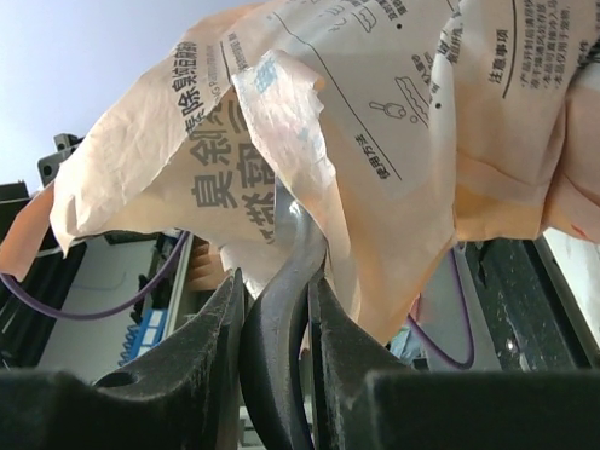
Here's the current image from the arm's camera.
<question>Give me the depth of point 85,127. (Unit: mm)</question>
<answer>794 mm</answer>
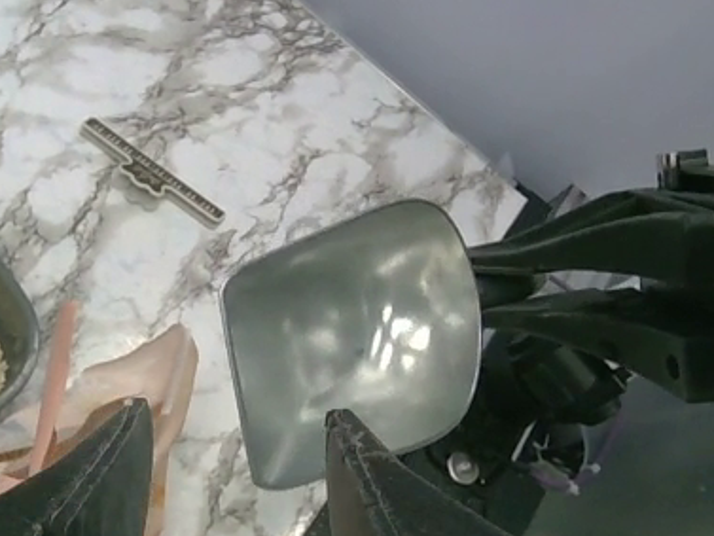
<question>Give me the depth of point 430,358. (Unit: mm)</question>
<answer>257 mm</answer>
